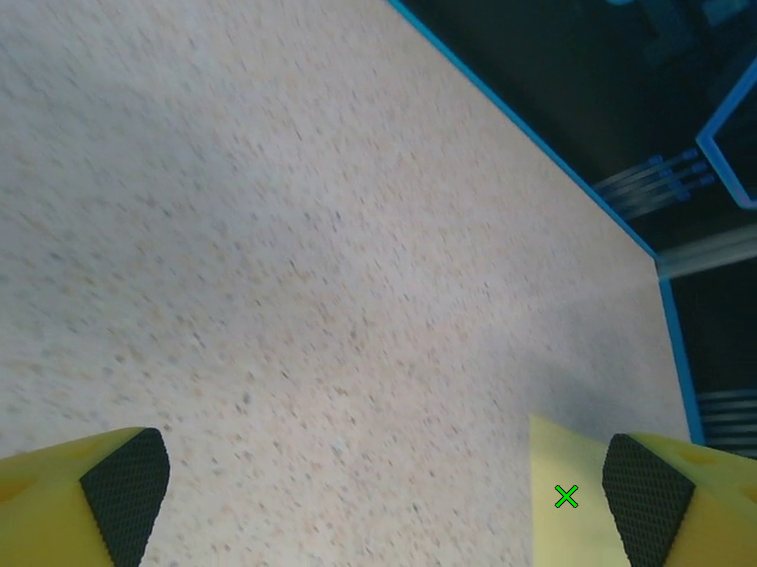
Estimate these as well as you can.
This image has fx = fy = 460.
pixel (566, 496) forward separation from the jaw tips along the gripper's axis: 21.7 centimetres
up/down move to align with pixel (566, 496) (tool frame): Down 28.9 centimetres
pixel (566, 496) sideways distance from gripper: Right 16.5 centimetres
